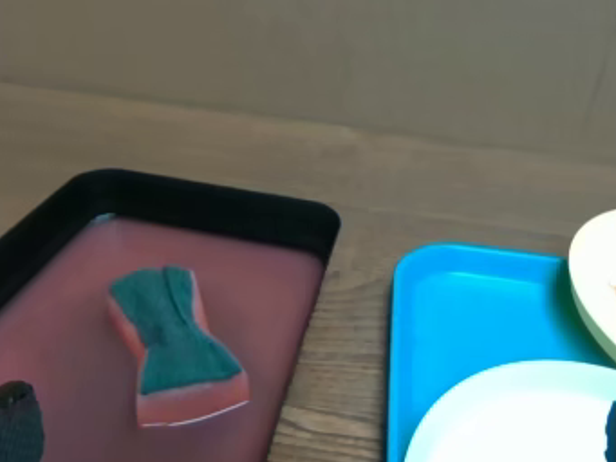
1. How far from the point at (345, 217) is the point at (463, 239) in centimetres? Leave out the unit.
9.2
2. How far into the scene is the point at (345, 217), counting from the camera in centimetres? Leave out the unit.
46.2
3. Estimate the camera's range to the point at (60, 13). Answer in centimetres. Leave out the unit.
62.0
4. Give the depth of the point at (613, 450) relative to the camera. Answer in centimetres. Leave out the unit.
9.5
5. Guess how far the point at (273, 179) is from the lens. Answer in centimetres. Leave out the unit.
50.8
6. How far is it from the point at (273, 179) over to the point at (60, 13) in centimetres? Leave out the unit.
31.9
